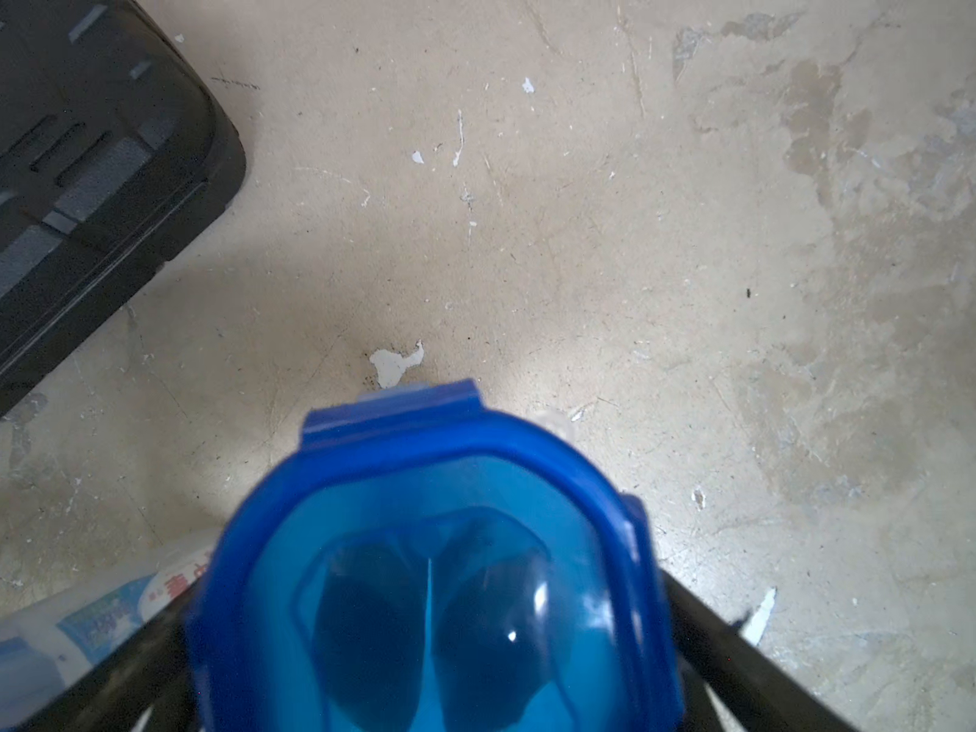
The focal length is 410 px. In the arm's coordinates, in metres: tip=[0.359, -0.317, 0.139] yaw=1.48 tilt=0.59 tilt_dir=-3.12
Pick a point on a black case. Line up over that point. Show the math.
Black case: at (50, 154)
Where the gripper would land: (452, 492)
Error right in the image ≈ -0.168 m
Error up in the image ≈ 0.141 m
Image right, in the arm's axes = (cos(yaw), sin(yaw)) = (cos(1.48), sin(1.48)) = (0.091, 0.996)
Image up, in the arm's axes = (-sin(yaw), cos(yaw)) = (-0.996, 0.091)
Move = error right × image right + error up × image up = -0.168 × (0.091, 0.996) + 0.141 × (-0.996, 0.091) = (-0.156, -0.154) m
Goal = tip + move = (0.359, -0.317) + (-0.156, -0.154) = (0.203, -0.471) m
Distance to move = √((-0.156)² + (-0.154)²) = 0.219 m
Lined up to begin with (within 0.02 m)? 0.219 ≥ 0.02, so no
